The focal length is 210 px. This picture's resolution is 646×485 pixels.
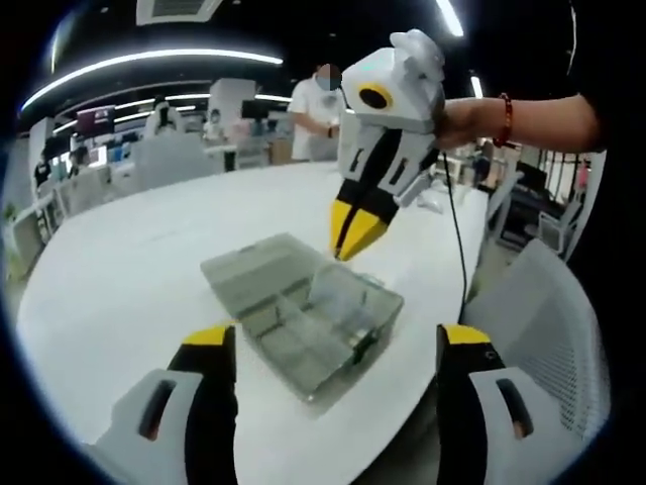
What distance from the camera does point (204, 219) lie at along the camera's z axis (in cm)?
50.5

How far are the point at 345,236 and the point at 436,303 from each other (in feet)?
0.739

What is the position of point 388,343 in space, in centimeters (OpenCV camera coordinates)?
(7.0, 13.4, 24.0)

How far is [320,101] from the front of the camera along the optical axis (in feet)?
4.591

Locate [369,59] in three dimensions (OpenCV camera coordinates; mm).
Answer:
(28, -133, 120)

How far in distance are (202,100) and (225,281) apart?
546.4 cm

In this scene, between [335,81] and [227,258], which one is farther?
[335,81]

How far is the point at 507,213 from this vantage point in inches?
93.75

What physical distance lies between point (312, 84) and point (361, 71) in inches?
63.81

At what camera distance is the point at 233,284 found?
0.855ft

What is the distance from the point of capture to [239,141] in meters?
2.680

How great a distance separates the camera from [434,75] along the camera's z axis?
0.111 metres

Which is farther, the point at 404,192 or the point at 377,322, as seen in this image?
the point at 377,322

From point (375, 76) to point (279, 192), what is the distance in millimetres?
684

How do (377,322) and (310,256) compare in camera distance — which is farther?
(310,256)

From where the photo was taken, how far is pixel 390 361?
0.706ft

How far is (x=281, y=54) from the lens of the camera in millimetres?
3066
